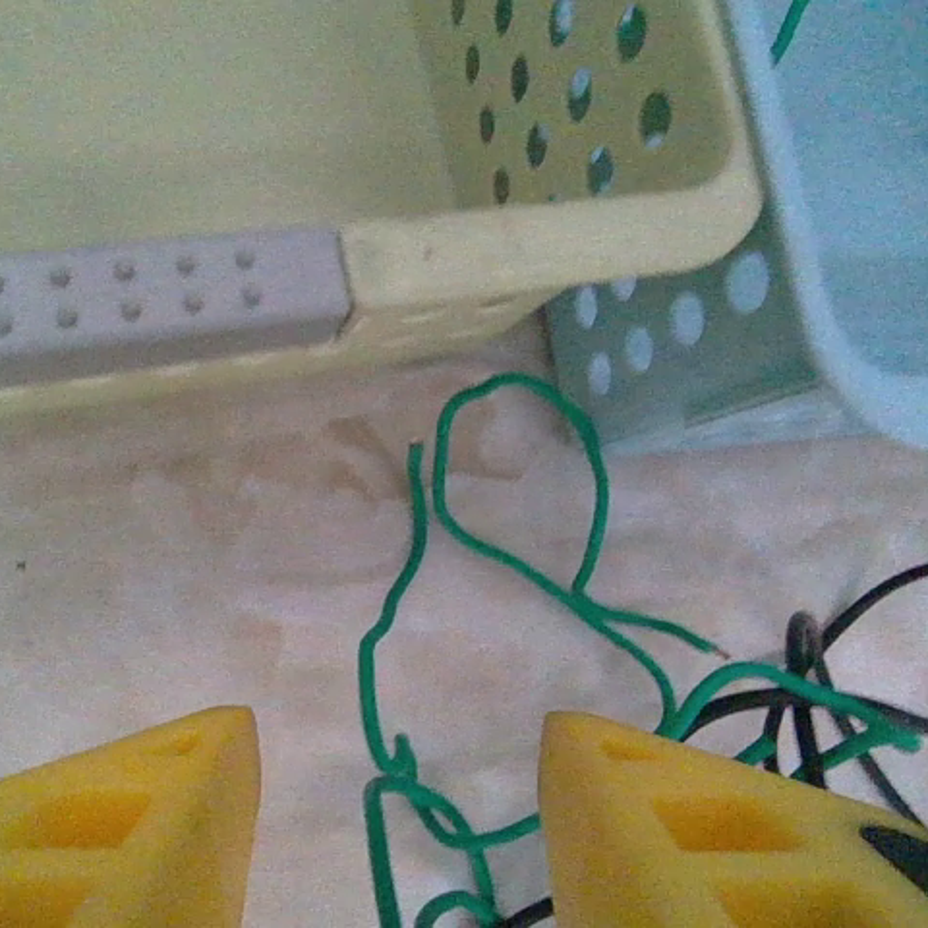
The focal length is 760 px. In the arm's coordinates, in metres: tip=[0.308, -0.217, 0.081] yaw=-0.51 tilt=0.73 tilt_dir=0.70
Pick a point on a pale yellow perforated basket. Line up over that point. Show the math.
Pale yellow perforated basket: pixel (497, 153)
Where the gripper would land: (300, 705)
Offset right in the image ≈ 0.033 m
Offset up in the image ≈ 0.116 m
Image right, in the arm's axes = (cos(yaw), sin(yaw)) = (cos(-0.51), sin(-0.51)) = (0.873, -0.488)
Image up, in the arm's axes = (-sin(yaw), cos(yaw)) = (0.488, 0.873)
Move = offset right × image right + offset up × image up = 0.033 × (0.873, -0.488) + 0.116 × (0.488, 0.873) = (0.085, 0.085) m
New position = tip + move = (0.308, -0.217) + (0.085, 0.085) = (0.393, -0.132) m
Distance to move = √(0.085² + 0.085²) = 0.120 m
Already lined up (within 0.02 m)? 0.120 ≥ 0.02, so no
